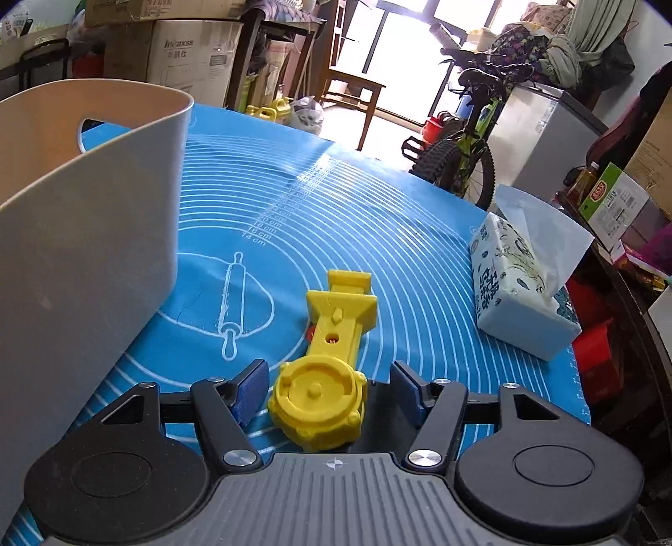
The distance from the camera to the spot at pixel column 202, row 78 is 0.76 metres.
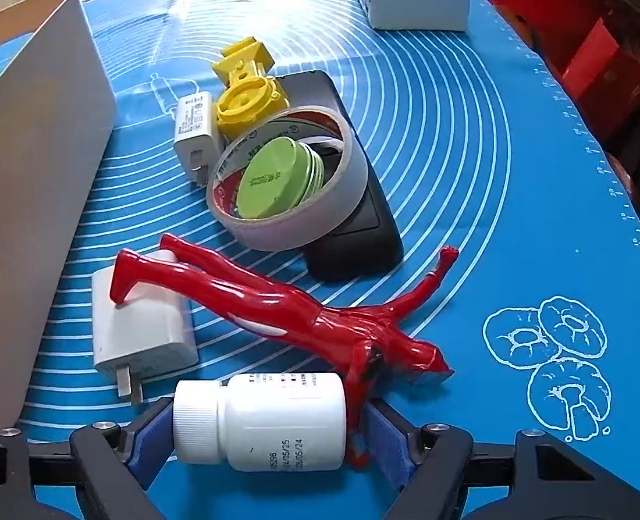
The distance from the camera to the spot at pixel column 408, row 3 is 0.33 metres.
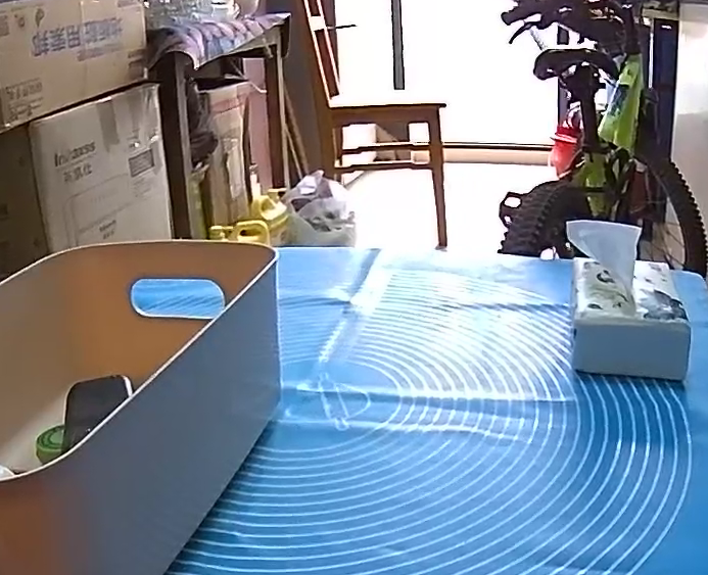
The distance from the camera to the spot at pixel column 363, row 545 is 0.41 metres.
